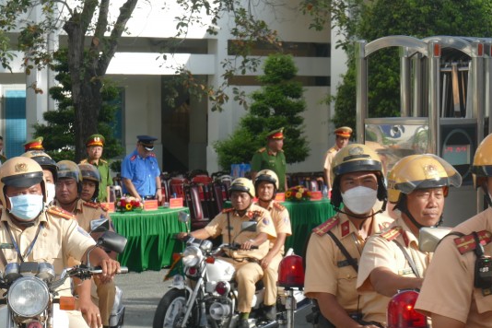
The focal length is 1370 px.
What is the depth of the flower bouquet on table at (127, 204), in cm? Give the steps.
Edges: (116, 205), (141, 202)
True size ~ 34.9 cm
Size in the image = sqrt((141 - 116)**2 + (205 - 202)**2) = 25 px
Depth = focal length * true size / size in the image = 1370 * 34.9 / 25 = 1912.5 cm
